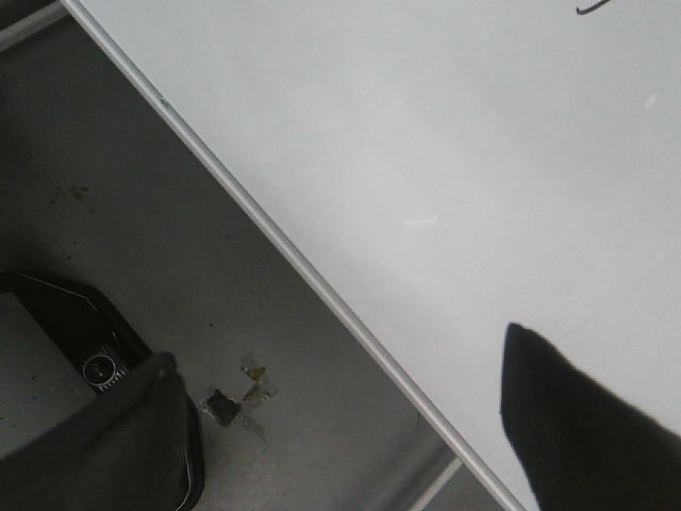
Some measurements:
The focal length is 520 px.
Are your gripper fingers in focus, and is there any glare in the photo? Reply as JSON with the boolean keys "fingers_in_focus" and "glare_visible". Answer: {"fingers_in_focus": false, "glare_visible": true}
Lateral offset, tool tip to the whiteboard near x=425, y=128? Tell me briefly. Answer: 5.3 cm to the right, approximately.
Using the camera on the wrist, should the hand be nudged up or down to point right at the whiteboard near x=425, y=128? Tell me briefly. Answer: Head up to aim at the whiteboard near x=425, y=128.
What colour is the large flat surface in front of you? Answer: White, or very light grey
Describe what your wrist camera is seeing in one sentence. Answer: A smooth, flat panel with a thin edge strip cuts diagonally across the view above a floor with some scraps stuck to it, with a dark object at the lower left and blurry gripper fingers at the bottom.
